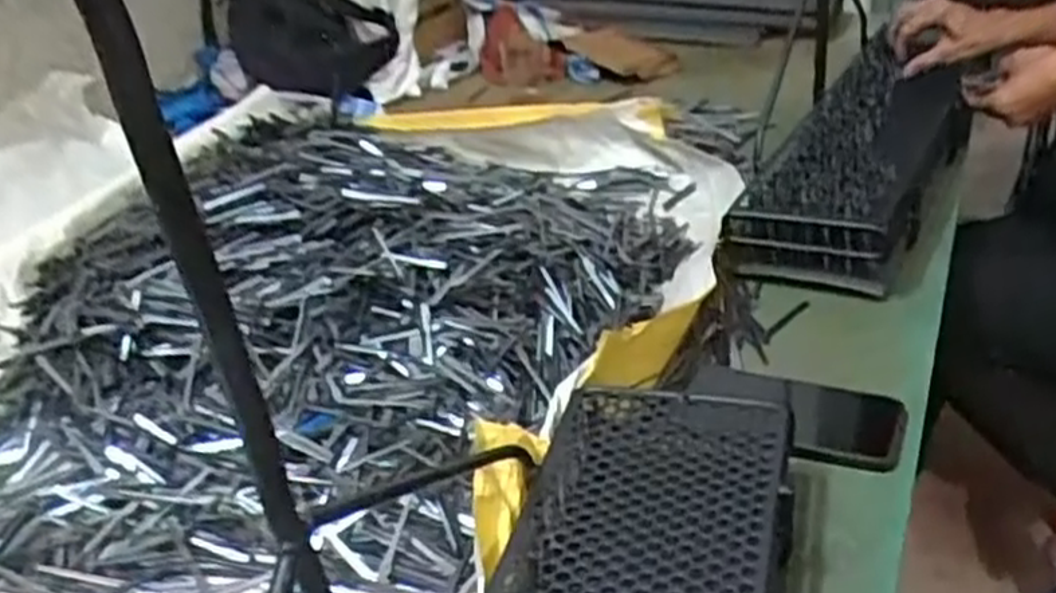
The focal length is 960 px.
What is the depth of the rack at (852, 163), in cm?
97.8
